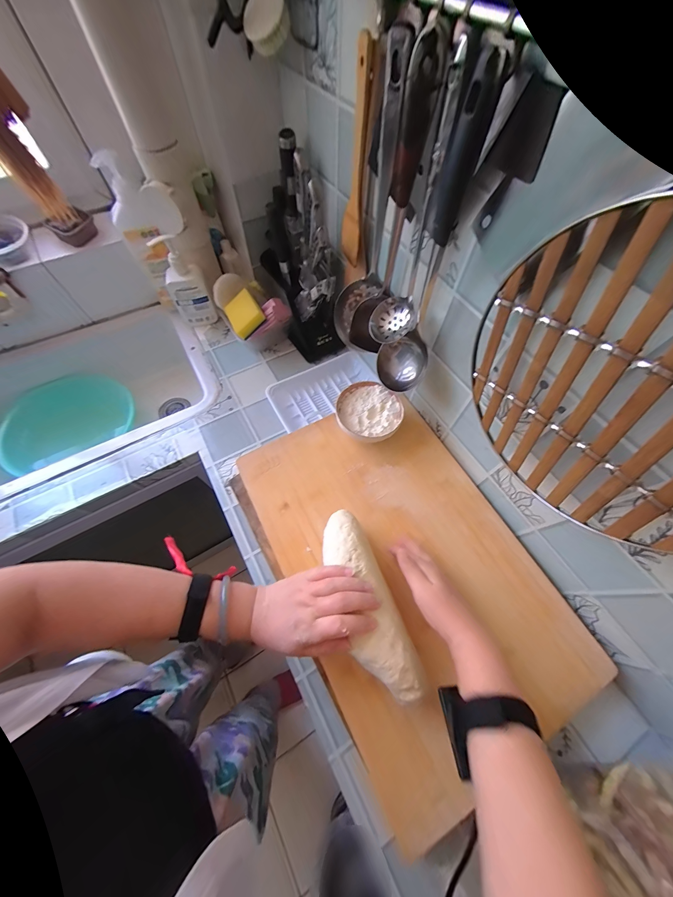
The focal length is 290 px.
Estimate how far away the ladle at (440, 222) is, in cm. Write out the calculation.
Opposite edges: (487, 33), (386, 389)
True span ≈ 43.0 cm
Apparent span = √((487 − 386)² + (389 − 33)²) = 370 px
Depth = focal length × true span ÷ apparent span = 290 × 43.0 ÷ 370 = 33.7 cm
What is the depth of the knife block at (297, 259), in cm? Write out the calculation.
Opposite edges: (279, 135), (341, 350)
True span ≈ 46.6 cm
Apparent span = √((341 − 279)² + (350 − 135)²) = 224 px
Depth = focal length × true span ÷ apparent span = 290 × 46.6 ÷ 224 = 60.3 cm
